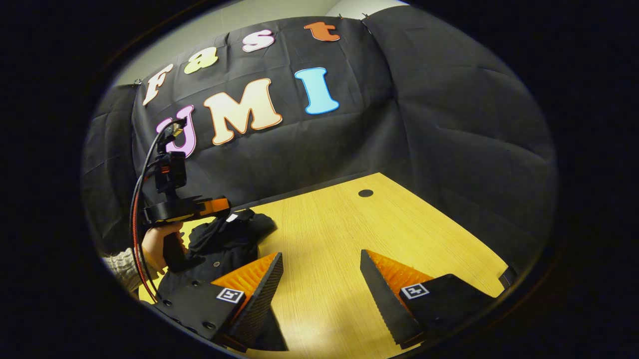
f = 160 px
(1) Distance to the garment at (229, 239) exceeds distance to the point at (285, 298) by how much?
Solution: 180 millimetres
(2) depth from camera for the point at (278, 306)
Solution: 245 millimetres
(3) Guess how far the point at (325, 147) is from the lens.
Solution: 772 millimetres
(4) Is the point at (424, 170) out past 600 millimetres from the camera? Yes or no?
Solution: Yes
